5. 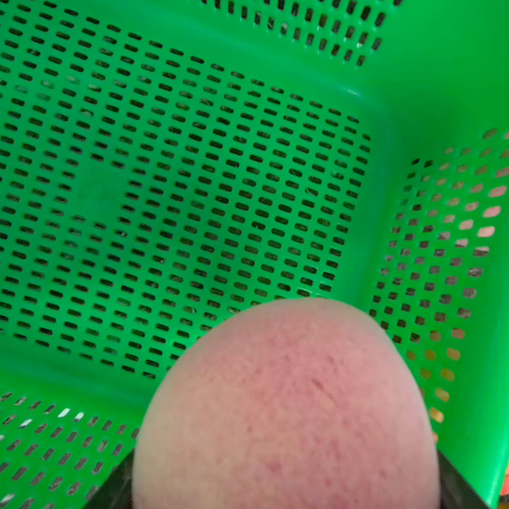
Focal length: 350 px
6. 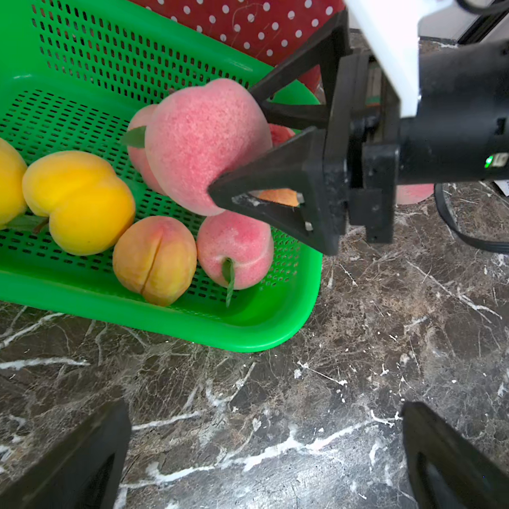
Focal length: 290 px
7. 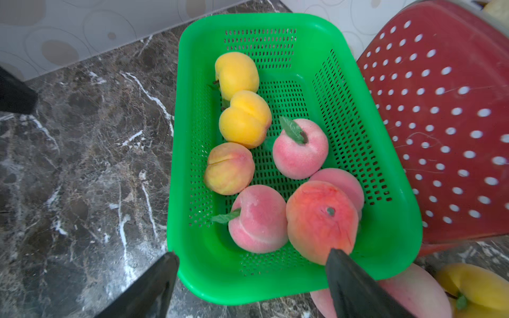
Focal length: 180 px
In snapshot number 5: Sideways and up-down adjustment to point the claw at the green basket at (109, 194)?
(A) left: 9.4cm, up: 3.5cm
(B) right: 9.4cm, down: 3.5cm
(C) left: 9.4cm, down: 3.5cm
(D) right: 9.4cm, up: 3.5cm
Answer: A
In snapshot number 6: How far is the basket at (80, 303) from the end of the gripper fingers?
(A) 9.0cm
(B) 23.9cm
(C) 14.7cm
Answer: C
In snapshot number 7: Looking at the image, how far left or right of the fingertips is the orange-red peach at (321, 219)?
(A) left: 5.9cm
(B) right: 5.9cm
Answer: B
